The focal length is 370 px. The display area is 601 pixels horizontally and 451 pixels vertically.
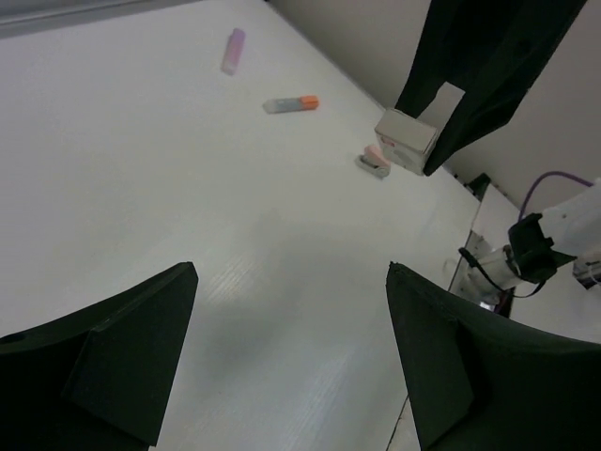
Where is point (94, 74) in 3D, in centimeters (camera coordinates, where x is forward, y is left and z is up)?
(50.3, 29.0, 20.9)

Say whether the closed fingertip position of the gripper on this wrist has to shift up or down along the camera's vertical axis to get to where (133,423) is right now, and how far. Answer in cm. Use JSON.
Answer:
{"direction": "down", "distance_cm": 3.5}

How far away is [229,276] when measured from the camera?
0.448 m

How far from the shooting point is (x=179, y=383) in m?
0.365

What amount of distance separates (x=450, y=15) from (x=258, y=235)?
353 millimetres

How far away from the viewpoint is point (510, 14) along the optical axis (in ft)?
0.669

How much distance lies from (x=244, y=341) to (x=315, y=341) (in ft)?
0.304

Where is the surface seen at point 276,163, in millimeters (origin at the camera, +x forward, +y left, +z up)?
(579, 43, 97)

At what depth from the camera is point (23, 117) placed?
0.426 m

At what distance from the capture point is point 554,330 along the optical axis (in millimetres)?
694

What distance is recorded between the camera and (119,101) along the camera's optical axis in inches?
19.70

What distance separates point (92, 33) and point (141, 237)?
0.343 metres

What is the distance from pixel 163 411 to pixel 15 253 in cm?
33.5

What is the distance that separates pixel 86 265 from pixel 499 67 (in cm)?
39.9

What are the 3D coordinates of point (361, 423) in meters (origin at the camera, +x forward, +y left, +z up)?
(0.432, -0.067, -0.233)

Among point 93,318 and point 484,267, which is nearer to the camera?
point 93,318

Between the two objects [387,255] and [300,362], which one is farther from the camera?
[387,255]

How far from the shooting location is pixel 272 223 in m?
0.518

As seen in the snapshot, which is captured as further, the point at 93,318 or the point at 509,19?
the point at 509,19

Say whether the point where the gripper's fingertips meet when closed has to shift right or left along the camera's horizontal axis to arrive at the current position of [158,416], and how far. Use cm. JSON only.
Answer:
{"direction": "left", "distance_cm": 3.9}

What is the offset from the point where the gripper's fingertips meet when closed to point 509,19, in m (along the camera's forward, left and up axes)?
(0.057, -0.123, 0.135)

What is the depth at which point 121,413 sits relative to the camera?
0.092 m

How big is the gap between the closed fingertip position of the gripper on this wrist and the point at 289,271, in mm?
345

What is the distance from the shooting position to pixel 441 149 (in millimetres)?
215

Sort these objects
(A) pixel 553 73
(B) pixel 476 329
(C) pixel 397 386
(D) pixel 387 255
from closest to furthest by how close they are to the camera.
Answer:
(B) pixel 476 329 → (C) pixel 397 386 → (D) pixel 387 255 → (A) pixel 553 73

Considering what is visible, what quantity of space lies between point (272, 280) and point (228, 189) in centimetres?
14.3

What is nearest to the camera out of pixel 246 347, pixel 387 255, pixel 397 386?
pixel 246 347
